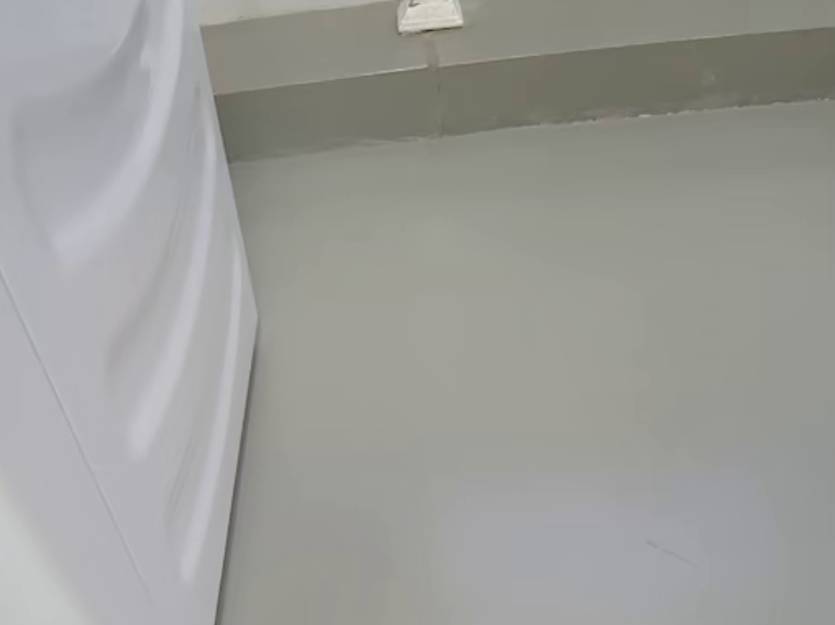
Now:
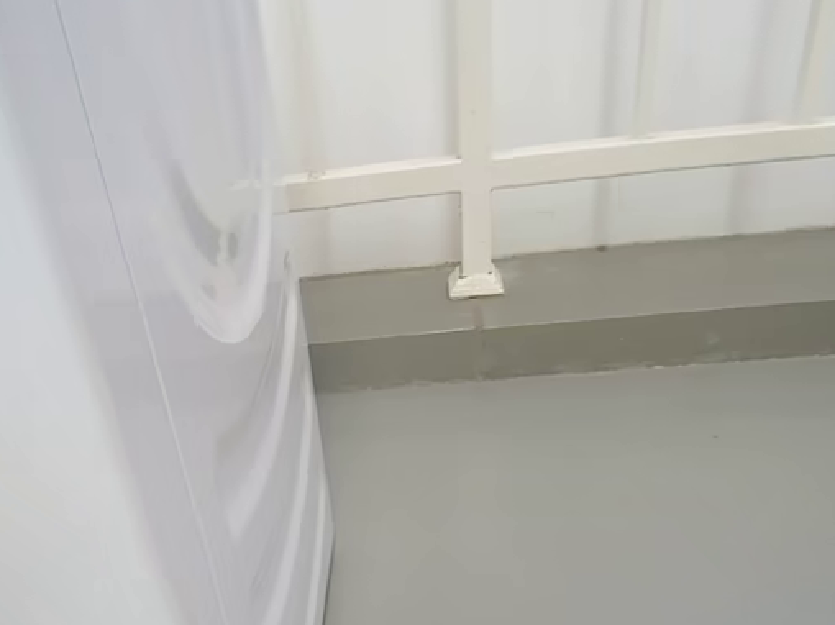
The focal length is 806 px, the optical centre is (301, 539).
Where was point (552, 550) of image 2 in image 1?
[514, 328]
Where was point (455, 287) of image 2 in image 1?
[404, 19]
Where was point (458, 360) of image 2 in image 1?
[407, 110]
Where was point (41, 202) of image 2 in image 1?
out of view
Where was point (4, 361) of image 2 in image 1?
out of view
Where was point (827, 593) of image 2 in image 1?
[834, 366]
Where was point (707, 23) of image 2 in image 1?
out of view
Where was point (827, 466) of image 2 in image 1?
out of view
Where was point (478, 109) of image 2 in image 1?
out of view
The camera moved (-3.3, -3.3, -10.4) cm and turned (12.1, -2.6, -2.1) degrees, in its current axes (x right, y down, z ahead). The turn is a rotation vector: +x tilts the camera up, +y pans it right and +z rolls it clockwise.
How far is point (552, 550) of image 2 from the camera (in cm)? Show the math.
Same point in image 1: (514, 328)
Lens distortion: small
Without the rotation = (514, 328) rotated by (-12.1, 2.6, 2.1) degrees = (551, 510)
Disparity in y = 510 - 550 = -40 px
Pixels from centre = 510 - 539 = -29 px
Depth = (focal length · move down - pixels from centre · move ahead) / disparity = (806 · (-3.3) - (-29) · (-10.4)) / (-40) = (-2659.8 - 301.6) / (-40) = -2961.4 / (-40) = 74.0 cm
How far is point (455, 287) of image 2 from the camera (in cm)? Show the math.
Same point in image 1: (404, 19)
Lens distortion: too large to triangulate
Depth ≈ 102.5 cm
